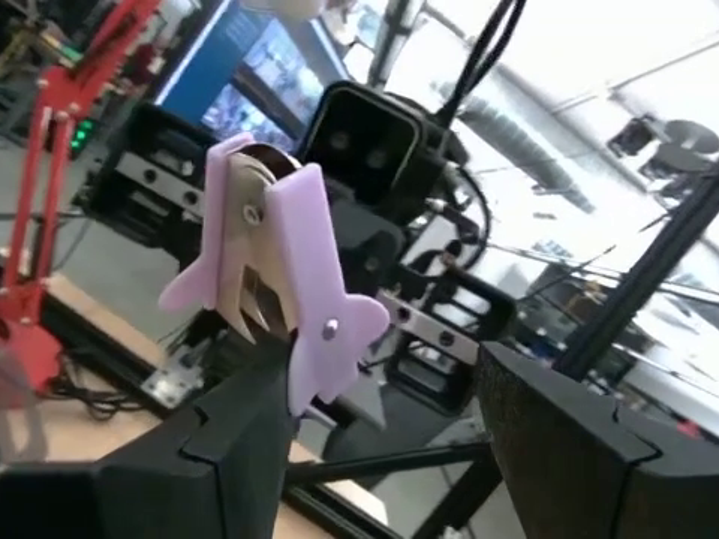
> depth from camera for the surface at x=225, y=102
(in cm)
Looking through the camera, the surface at x=225, y=102 is about 102.0 centimetres away.
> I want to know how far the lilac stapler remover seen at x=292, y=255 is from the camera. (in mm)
The depth of the lilac stapler remover seen at x=292, y=255 is 80 millimetres.
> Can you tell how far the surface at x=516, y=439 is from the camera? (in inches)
The camera sees the surface at x=516, y=439 at a depth of 3.5 inches.
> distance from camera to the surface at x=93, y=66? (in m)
The estimated depth of the surface at x=93, y=66 from the camera is 0.477 metres.
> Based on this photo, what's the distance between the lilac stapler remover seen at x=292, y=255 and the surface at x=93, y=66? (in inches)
The lilac stapler remover seen at x=292, y=255 and the surface at x=93, y=66 sit about 20.3 inches from each other.
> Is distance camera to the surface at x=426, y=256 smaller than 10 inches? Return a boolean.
true
